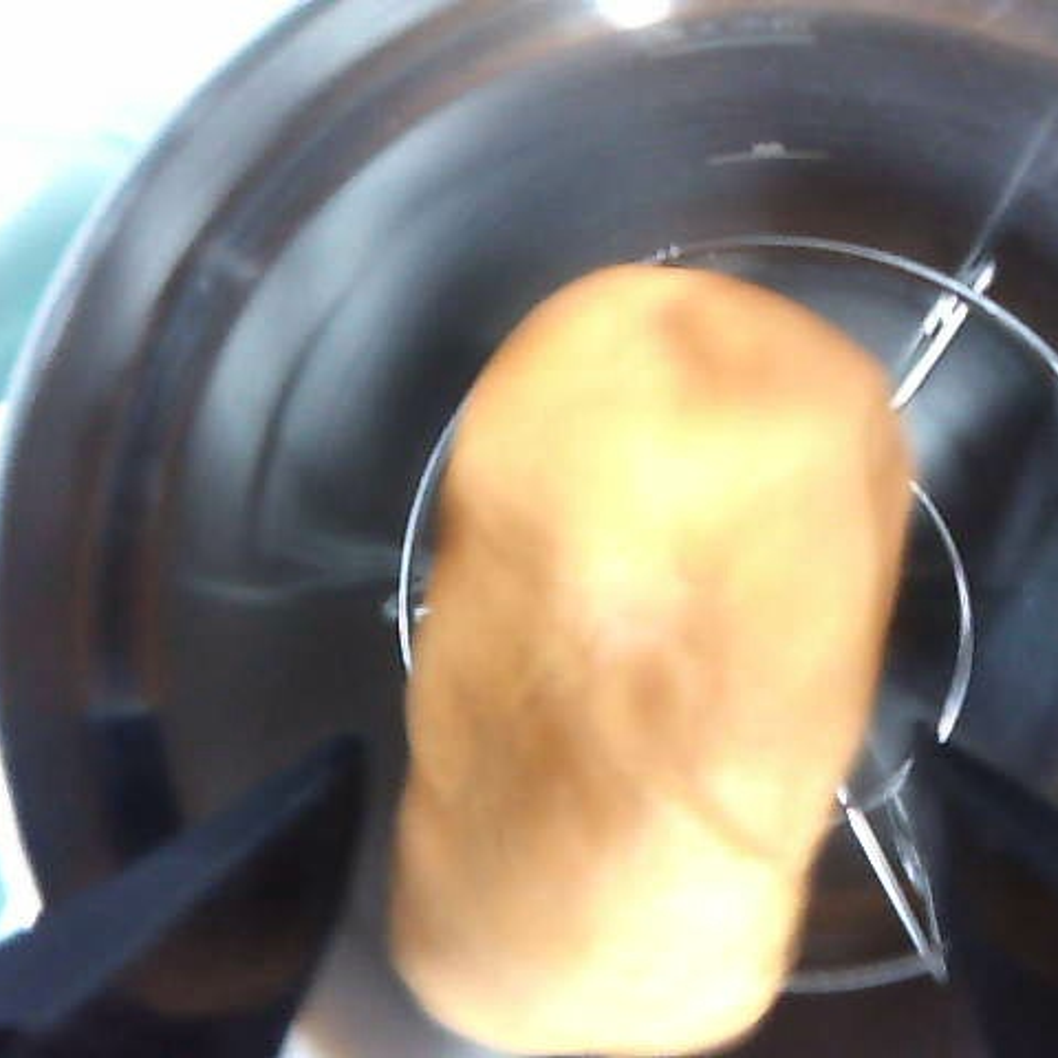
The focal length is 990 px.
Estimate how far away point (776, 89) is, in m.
0.12
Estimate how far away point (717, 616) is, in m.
0.10
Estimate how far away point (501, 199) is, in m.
0.12
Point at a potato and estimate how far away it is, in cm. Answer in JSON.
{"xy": [649, 653], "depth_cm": 9.6}
